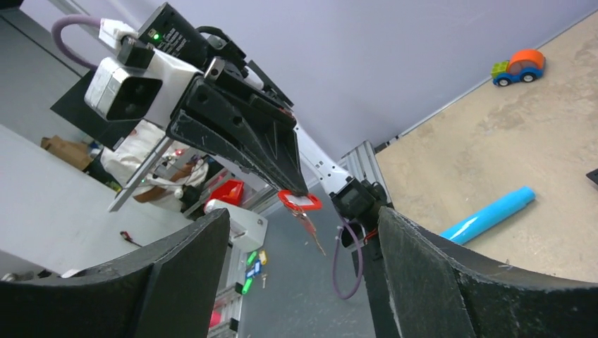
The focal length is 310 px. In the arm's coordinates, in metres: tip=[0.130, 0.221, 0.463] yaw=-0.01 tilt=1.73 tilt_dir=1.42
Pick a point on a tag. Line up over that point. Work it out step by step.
Tag: at (300, 201)
Where the gripper would land: below the image
Offset right in the image ≈ -0.032 m
Offset up in the image ≈ 0.077 m
Image right, in the arm's axes = (cos(yaw), sin(yaw)) = (cos(-0.01), sin(-0.01)) = (1.000, -0.010)
Image up, in the arm's axes = (-sin(yaw), cos(yaw)) = (0.010, 1.000)
Move = offset right × image right + offset up × image up = -0.032 × (1.000, -0.010) + 0.077 × (0.010, 1.000) = (-0.031, 0.077) m
New position = tip + move = (0.130, 0.221) + (-0.031, 0.077) = (0.099, 0.298) m
Length of the move = √((-0.031)² + 0.077²) = 0.083 m
Already lined up (within 0.02 m)? 0.083 ≥ 0.02, so no
